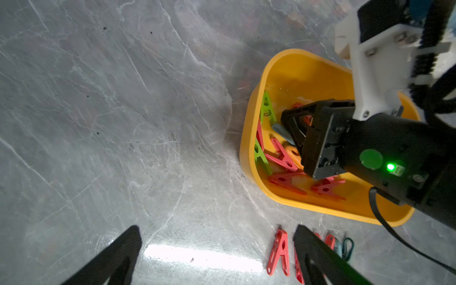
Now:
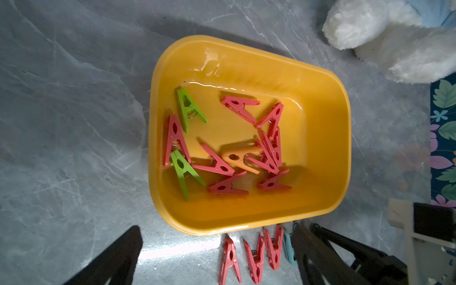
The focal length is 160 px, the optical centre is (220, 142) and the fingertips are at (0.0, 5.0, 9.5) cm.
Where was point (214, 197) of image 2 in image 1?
[276, 185]
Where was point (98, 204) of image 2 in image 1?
[189, 165]
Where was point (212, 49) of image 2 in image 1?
[303, 62]
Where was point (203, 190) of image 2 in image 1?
[266, 176]
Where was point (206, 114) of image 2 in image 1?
[276, 116]
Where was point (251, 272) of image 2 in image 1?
[297, 271]
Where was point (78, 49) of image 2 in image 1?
[198, 52]
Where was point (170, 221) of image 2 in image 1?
[261, 184]
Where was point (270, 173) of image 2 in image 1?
[325, 180]
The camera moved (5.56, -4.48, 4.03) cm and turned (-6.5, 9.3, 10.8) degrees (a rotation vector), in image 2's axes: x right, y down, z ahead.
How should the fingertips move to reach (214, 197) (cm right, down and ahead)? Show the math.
Same point in image 1: (276, 185)
Lens distortion: small
Corrected for the turn = (276, 185) rotated by (6.5, -9.3, -10.8) degrees = (252, 157)
Shift in y = 157 - 197 = -40 px
Pixels from centre = 157 - 142 = 15 px
Depth = (focal length × move down - pixels from centre × move ahead) / shift = (160 × (-4.48) - 15 × 4.03) / (-40) = (-716.8 - 60.45) / (-40) = -777.25 / (-40) = 19.4 cm
Right of the camera ≈ -0.8 cm
Down from the camera ≈ 6.1 cm
Offset = (right, down, depth) - fingertips = (-0.8, 6.1, 19.4) - (0.0, 5.0, 9.5) = (-0.8, 1.1, 9.9) cm
If I closed now, would that point be between the fingertips? no
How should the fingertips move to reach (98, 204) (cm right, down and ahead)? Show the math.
Same point in image 1: (189, 165)
Lens distortion: small
Corrected for the turn = (189, 165) rotated by (6.5, -9.3, -10.8) degrees = (165, 155)
Shift in x = 165 - 98 = 67 px
Pixels from centre = 165 - 220 = -55 px
Depth = (focal length × move right - pixels from centre × move ahead) / shift = (160 × 5.56 - (-55) × 4.03) / 67 = (889.6 - (-221.65)) / 67 = 1111.25 / 67 = 16.6 cm
Right of the camera ≈ -12.7 cm
Down from the camera ≈ 6.0 cm
Offset = (right, down, depth) - fingertips = (-12.7, 6.0, 16.6) - (0.0, 5.0, 9.5) = (-12.7, 1.0, 7.1) cm
If I closed now, would that point be between the fingertips? no
